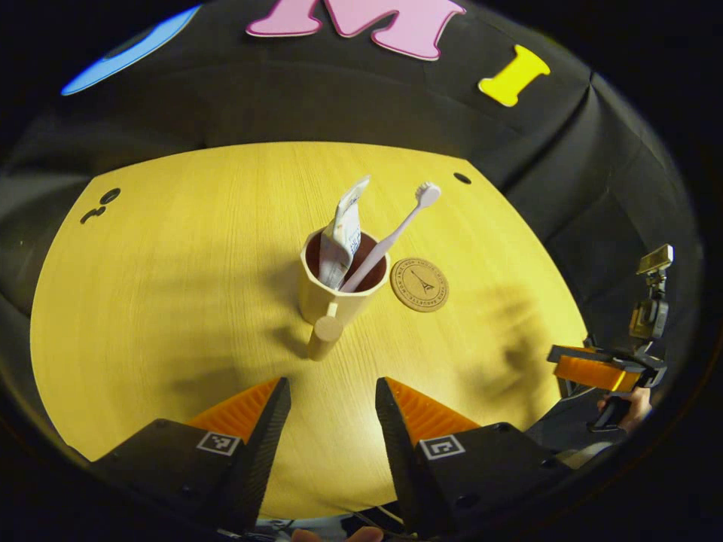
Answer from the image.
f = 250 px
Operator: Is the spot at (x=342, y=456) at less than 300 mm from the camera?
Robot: yes
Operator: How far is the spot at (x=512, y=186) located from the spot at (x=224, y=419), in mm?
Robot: 991 mm
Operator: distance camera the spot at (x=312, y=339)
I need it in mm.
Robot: 171 mm
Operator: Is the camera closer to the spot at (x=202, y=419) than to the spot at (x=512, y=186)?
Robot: yes
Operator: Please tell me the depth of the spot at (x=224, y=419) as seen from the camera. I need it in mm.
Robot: 78 mm
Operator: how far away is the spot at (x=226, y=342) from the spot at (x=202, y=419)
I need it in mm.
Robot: 159 mm
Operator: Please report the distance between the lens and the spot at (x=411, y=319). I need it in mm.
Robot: 294 mm
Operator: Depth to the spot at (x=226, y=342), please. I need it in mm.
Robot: 215 mm
